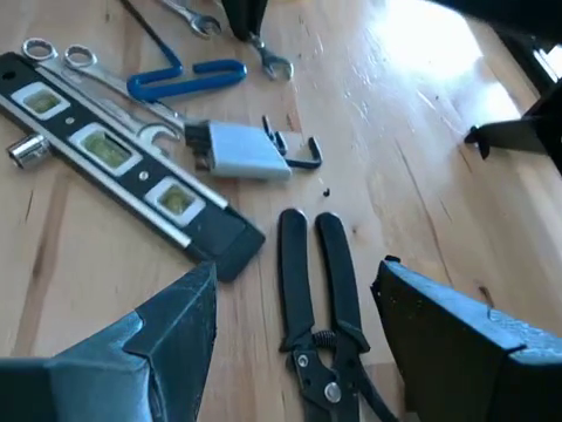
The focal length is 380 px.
<question>Relative to the gripper, where exactly is the black pliers at (343, 287): left/right, above/below, ahead/behind?</question>
<answer>Travel 0.037 meters right, 0.066 meters down and 0.101 meters forward.</answer>
